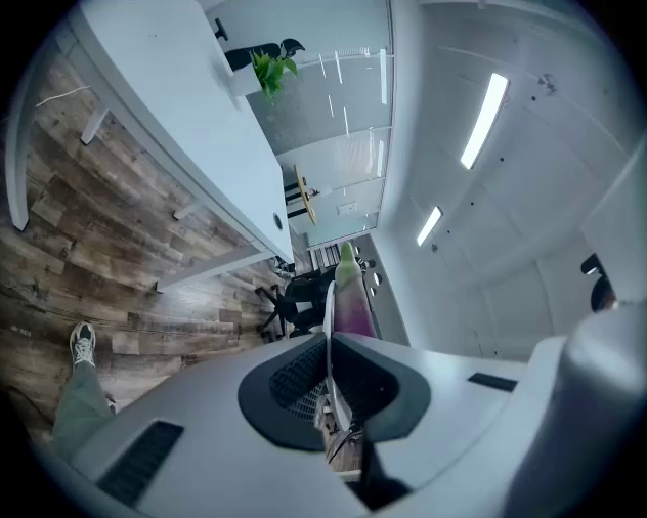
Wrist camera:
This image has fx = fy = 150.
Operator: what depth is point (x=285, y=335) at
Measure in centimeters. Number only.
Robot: 169.1
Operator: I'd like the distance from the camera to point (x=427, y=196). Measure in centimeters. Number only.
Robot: 297.9
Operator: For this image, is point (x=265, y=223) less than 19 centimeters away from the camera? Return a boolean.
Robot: False
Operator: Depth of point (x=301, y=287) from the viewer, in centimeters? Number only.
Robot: 148.7
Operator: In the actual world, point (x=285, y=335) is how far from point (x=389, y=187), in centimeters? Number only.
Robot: 358.5
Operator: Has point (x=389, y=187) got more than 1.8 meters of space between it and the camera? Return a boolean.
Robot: True
